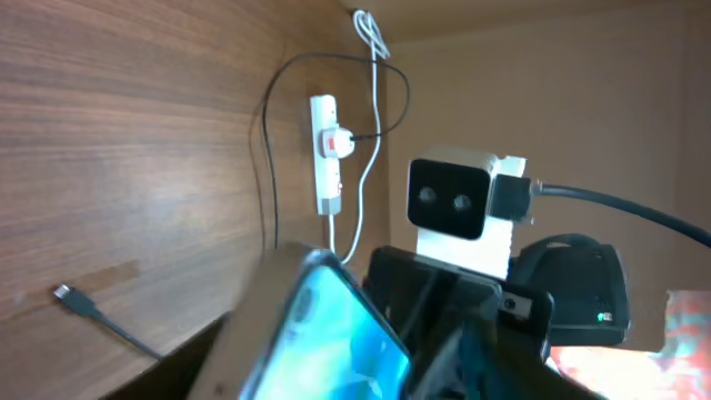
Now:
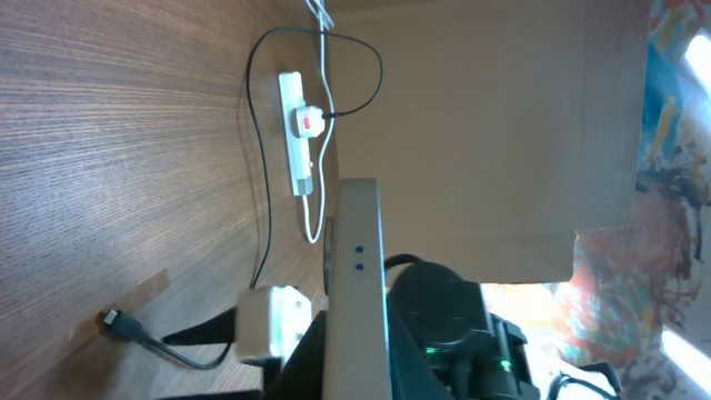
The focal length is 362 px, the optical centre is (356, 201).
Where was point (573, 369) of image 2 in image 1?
out of view
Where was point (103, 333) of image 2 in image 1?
[55, 304]
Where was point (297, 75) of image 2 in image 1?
[329, 98]
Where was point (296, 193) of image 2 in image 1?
[320, 212]
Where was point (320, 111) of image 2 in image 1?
[348, 133]
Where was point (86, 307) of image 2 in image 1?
[38, 278]
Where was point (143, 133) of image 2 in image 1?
[130, 137]
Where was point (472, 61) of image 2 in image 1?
[537, 89]
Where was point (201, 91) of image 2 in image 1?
[206, 106]
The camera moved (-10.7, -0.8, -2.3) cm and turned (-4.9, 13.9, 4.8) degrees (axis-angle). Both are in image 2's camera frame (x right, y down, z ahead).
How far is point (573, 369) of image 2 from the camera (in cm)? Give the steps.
In image 1: out of view, so can't triangulate
Depth by eye ≈ 34.5 cm
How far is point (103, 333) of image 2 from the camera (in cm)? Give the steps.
In image 1: (55, 304)
Lens distortion: small
With the camera's turn undone = (55, 304) rotated by (4.9, -13.9, -4.8) degrees = (-110, 331)
Parallax in x = -110 - 103 = -213 px
Pixels from centre = -110 - 356 = -466 px
Depth = (focal length × move right - pixels from centre × move ahead) / parallax = (362 × (-10.7) - (-466) × (-2.3)) / (-213) = (-3873.4 - 1071.8) / (-213) = -4945.2 / (-213) = 23.2 cm
